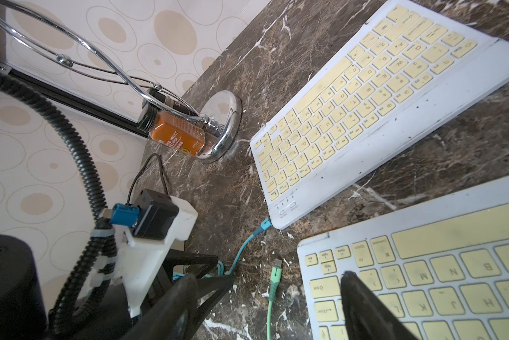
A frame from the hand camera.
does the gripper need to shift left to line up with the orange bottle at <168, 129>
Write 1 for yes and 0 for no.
1
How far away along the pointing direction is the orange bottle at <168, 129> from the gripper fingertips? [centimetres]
25.9 centimetres
